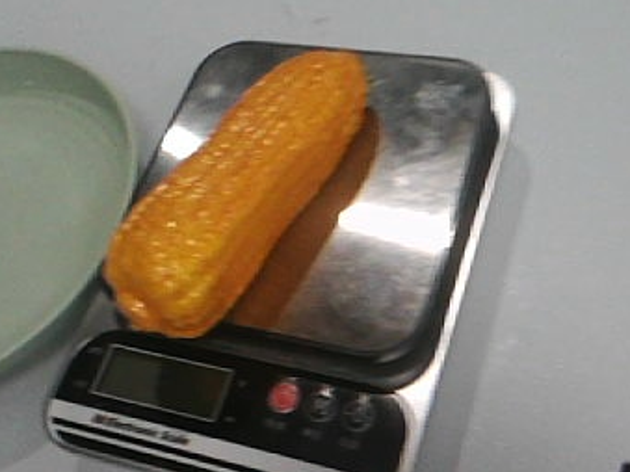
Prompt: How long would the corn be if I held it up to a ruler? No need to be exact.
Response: 5 inches

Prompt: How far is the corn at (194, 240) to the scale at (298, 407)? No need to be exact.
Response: 3 inches

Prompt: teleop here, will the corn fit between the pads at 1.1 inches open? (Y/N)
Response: N

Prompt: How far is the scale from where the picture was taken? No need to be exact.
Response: 13 inches

